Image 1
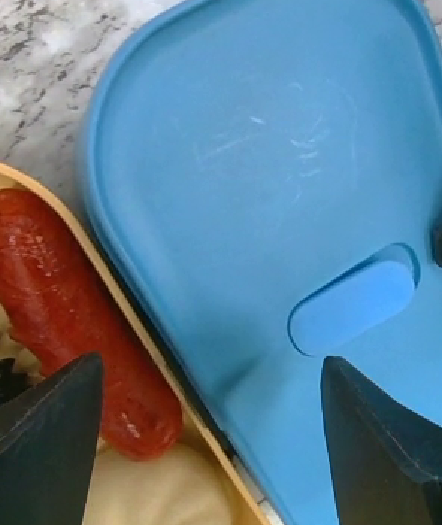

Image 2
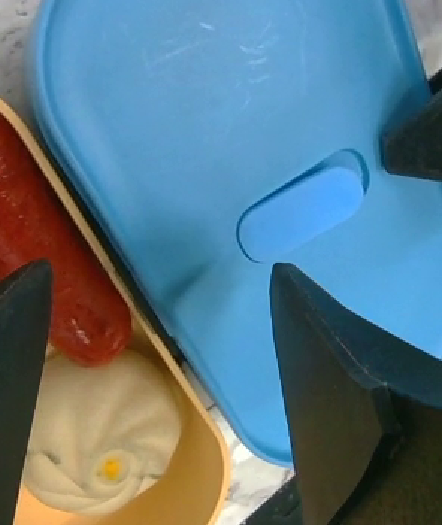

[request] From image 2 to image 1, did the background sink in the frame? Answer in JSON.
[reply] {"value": "yes"}
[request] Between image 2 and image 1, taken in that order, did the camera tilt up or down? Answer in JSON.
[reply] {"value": "up"}
